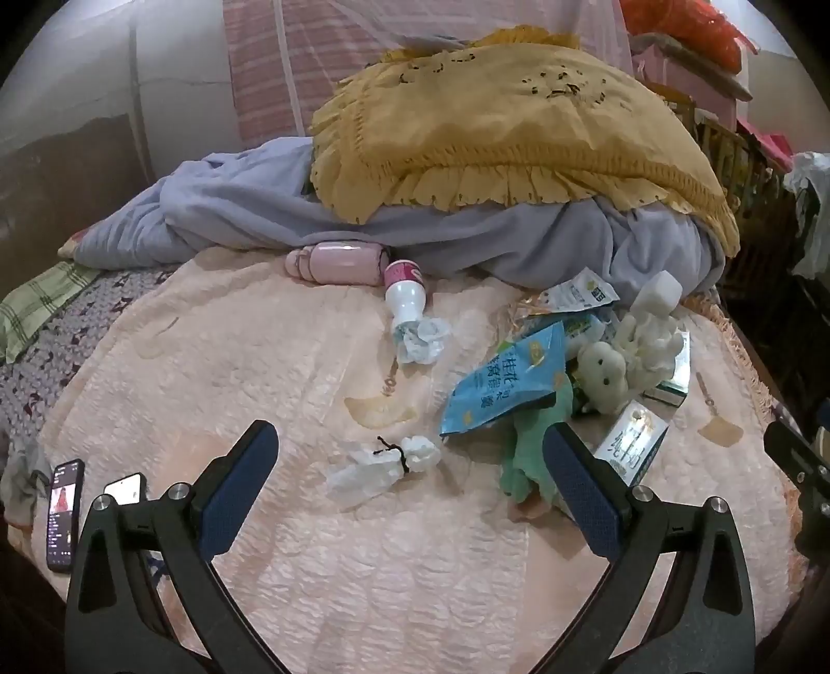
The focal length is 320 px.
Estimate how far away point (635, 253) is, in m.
0.290
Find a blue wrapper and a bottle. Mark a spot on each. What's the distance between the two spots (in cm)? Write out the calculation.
Blue wrapper: pixel (525, 373), depth ≈ 24.4 cm
Bottle: pixel (338, 263), depth ≈ 43.1 cm
Offset in the image plane ≈ 23.4 cm
Depth offset = 43.1 - 24.4 = 18.7 cm
Distance = sqrt(offset in the image plane^2 + depth offset^2) = sqrt(23.4^2 + 18.7^2) = 30.0 cm
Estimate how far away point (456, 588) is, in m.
0.169
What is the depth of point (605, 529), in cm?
6.2
